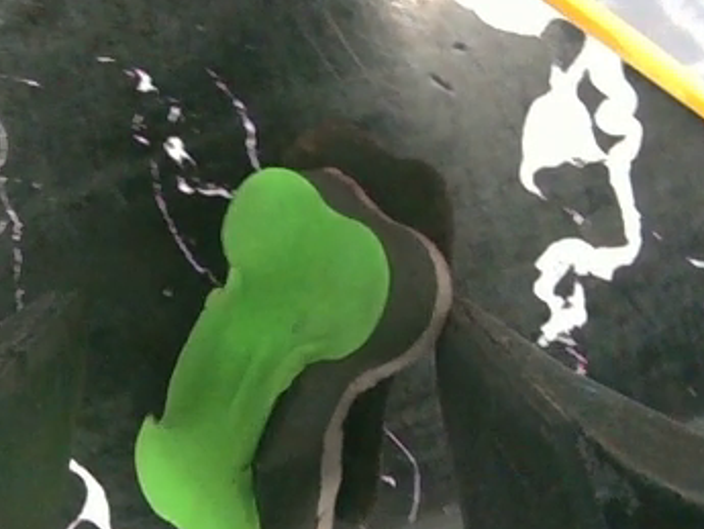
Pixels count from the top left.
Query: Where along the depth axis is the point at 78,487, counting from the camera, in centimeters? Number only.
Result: 18.6
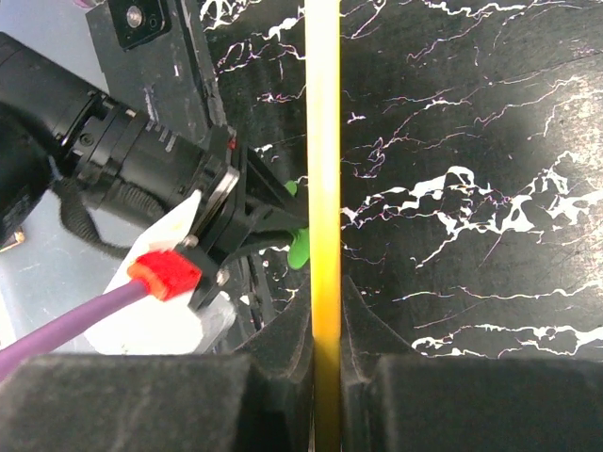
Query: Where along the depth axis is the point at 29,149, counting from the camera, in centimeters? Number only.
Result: 17.8
